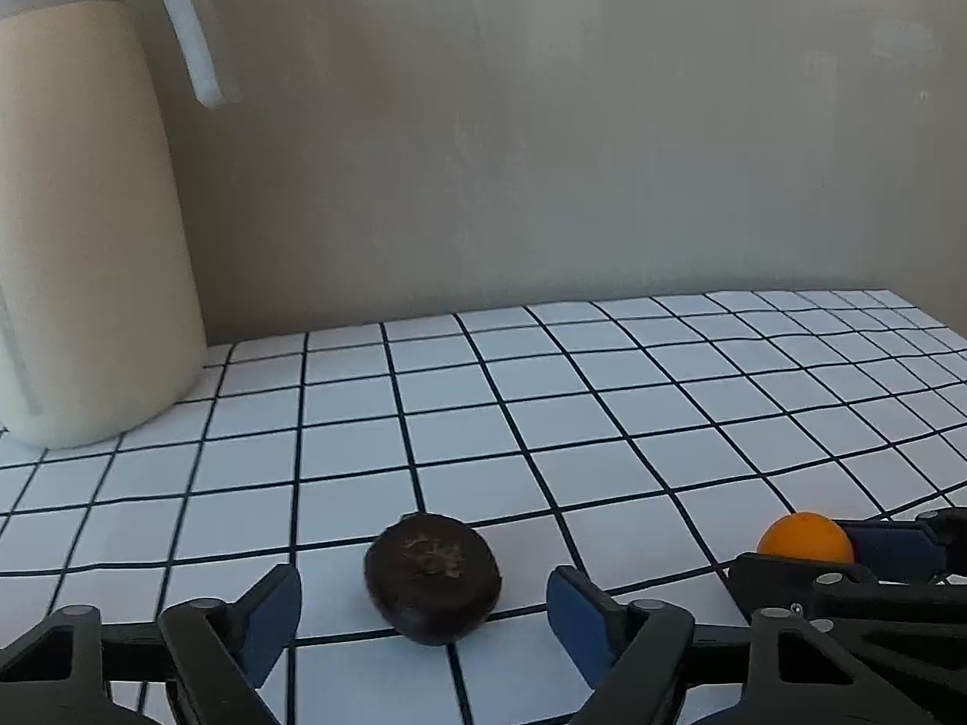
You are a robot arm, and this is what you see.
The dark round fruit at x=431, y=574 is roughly 1.5 inches across.
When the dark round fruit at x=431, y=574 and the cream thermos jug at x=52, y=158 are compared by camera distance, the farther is the cream thermos jug.
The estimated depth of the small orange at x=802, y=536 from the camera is 5.9 inches.
